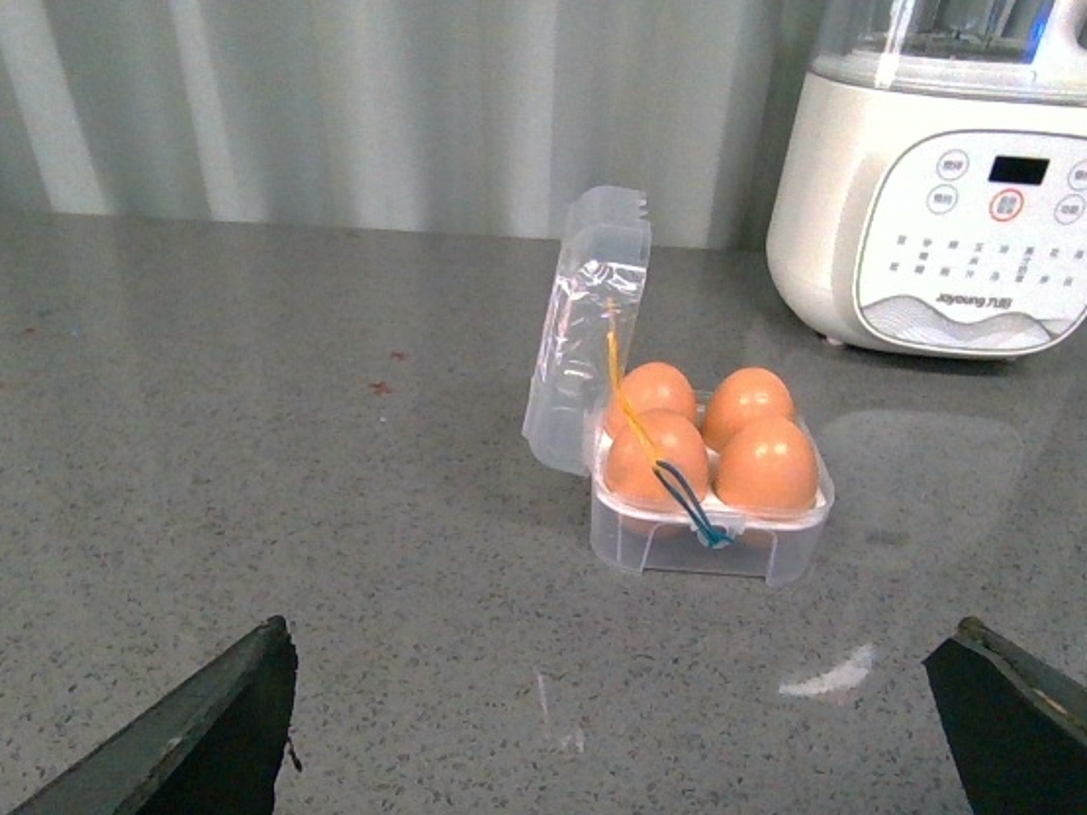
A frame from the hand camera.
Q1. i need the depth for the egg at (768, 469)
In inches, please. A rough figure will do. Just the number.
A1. 12

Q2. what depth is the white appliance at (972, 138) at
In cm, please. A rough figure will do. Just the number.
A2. 43

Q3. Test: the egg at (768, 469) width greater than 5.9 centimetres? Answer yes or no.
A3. No.

